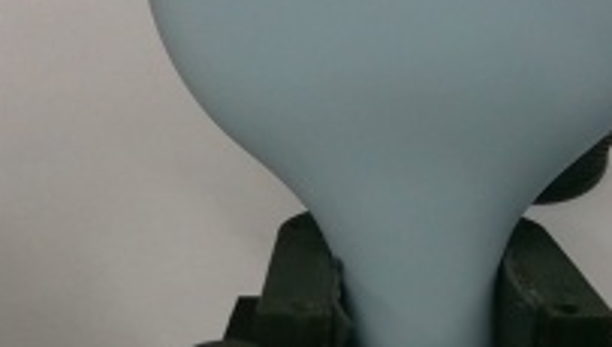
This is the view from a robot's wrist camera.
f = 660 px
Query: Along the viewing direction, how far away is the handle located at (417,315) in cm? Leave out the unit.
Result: 8.5
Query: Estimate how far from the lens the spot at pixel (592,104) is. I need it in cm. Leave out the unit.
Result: 8.2
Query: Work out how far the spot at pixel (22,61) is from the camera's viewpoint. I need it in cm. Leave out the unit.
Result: 36.3
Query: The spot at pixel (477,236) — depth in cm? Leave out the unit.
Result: 8.6
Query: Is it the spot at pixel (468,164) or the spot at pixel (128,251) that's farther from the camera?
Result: spot at pixel (128,251)
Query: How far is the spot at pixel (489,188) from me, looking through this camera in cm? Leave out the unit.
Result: 8.5
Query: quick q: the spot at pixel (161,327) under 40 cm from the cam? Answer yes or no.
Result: yes
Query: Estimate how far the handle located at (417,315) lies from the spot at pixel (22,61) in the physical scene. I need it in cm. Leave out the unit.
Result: 33.2
